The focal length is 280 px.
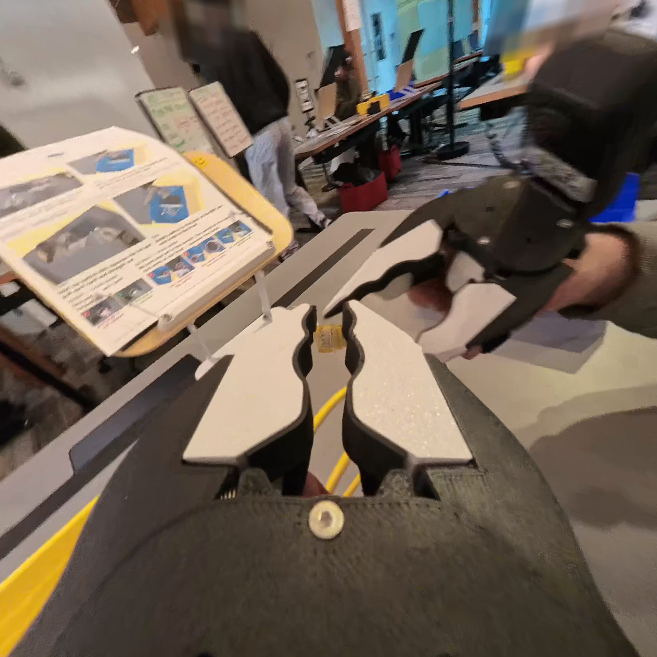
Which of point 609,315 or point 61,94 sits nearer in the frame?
point 609,315

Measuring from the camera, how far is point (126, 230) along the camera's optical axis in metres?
0.391

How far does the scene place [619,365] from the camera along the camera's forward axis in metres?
0.314

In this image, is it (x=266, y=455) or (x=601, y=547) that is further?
(x=601, y=547)

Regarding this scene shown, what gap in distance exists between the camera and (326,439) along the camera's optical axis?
35.7 cm

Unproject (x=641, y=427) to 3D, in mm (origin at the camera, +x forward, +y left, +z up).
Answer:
(267, -303, -96)

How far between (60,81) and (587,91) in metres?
5.026

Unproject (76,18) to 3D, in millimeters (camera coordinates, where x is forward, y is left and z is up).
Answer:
(3048, 2787, 3423)

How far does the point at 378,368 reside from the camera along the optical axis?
8.8 cm

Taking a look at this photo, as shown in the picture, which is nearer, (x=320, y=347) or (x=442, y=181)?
(x=320, y=347)

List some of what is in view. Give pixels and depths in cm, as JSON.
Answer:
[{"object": "instruction sheet", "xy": [117, 227], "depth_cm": 38.8}]

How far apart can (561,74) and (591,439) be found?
1.038 feet

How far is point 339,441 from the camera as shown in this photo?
1.145 feet

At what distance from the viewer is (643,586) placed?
198mm

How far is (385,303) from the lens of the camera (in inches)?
20.68

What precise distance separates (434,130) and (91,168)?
4887 mm

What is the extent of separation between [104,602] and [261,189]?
221.3 cm

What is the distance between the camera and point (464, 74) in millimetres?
3759
